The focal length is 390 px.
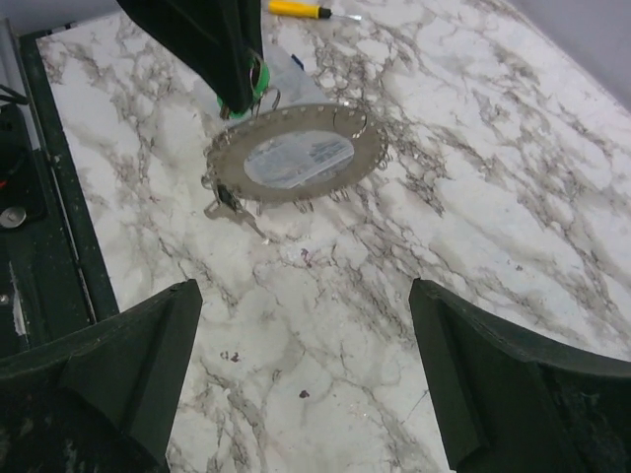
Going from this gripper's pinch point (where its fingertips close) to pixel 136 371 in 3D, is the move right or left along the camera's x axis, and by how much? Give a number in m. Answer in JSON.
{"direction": "left", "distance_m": 0.041}

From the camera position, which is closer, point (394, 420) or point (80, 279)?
point (394, 420)

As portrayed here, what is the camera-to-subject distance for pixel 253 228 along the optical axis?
0.46m

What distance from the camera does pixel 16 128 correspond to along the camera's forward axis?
0.51m

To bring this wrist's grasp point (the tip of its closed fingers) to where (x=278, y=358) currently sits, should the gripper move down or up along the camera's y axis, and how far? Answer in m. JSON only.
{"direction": "down", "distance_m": 0.103}

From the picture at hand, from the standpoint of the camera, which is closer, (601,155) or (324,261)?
(324,261)

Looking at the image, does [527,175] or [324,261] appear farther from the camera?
[527,175]

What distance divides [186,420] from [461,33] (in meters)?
0.66

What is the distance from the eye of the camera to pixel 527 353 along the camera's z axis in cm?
7.5

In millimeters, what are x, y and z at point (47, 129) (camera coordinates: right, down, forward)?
(-374, -152, 527)

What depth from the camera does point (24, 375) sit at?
63 millimetres

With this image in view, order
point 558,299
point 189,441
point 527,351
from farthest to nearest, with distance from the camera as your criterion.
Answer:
point 558,299 > point 189,441 > point 527,351

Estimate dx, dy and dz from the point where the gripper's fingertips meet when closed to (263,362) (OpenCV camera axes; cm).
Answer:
(-5.0, 10.6, 24.6)

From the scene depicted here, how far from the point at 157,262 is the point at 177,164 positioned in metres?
0.14

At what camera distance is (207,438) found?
0.37 m

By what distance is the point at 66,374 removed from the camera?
7.2cm

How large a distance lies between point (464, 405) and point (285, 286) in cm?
34.2

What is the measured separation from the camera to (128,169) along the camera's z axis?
1.619 feet

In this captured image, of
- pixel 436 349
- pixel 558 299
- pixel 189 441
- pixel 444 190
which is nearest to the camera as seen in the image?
pixel 436 349

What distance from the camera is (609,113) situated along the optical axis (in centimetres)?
53.5

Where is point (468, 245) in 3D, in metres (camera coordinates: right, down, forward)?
(0.175, 0.008, 0.450)

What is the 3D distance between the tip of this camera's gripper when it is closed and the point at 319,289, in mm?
280

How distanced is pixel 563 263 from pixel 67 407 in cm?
49.4

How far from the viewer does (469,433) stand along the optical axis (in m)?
0.09

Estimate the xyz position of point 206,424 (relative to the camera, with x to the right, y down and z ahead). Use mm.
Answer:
(-108, 179, 371)

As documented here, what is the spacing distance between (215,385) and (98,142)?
36.0 cm

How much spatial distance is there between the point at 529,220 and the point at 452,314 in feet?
1.39
